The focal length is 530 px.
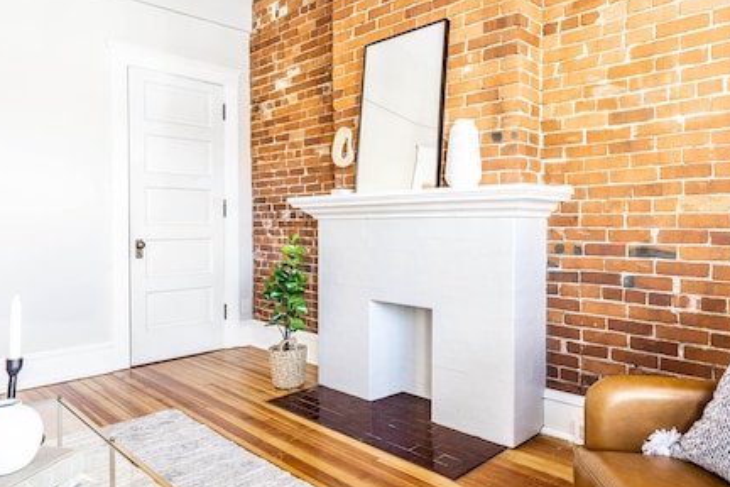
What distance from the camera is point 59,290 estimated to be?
3.81m

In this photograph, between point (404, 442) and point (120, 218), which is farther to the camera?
point (120, 218)

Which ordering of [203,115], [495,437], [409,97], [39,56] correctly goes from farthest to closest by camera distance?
1. [203,115]
2. [39,56]
3. [409,97]
4. [495,437]

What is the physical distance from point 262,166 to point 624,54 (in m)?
3.05

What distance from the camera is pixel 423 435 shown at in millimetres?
2630

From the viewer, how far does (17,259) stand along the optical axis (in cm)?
364

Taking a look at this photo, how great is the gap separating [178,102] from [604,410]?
12.8 feet

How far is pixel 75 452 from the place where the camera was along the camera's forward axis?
5.06 ft

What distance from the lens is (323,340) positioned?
137 inches

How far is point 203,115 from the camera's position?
14.6 ft

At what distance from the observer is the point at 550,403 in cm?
260

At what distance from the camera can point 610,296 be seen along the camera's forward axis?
2.39m

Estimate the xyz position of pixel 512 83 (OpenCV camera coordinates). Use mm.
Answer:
(722, -774, 2514)

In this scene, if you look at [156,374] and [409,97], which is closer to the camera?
[409,97]

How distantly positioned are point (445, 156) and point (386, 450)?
1.52m

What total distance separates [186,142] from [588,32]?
3.13 metres

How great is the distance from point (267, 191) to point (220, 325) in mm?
1182

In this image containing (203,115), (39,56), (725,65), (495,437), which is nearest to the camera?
(725,65)

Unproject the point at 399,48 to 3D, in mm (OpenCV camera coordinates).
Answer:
(211, -1133, 3074)

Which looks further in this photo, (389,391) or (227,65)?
(227,65)

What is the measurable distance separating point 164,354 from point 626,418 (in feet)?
11.9

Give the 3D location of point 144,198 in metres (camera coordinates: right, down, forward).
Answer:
(-1.63, -0.33, 4.14)

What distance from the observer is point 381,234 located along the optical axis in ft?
9.98
